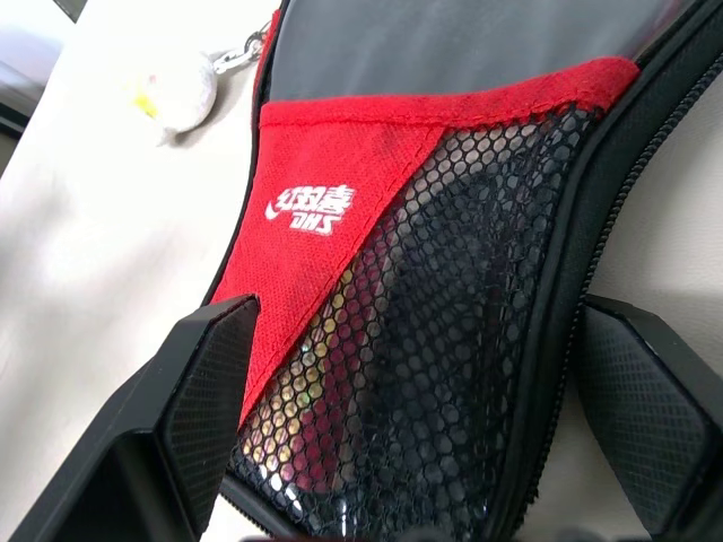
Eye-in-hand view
By my estimate, the spot at (245, 488) is 10.9cm from the camera.
From the camera's viewpoint, the farther of the spot at (662, 220) and the spot at (445, 35) is the spot at (445, 35).
Of the spot at (645, 328) and the spot at (615, 45), the one in front from the camera's view is the spot at (645, 328).
The spot at (166, 490) is at a depth of 6.2cm.
The estimated depth of the spot at (613, 330) from the camera is 7.7cm.
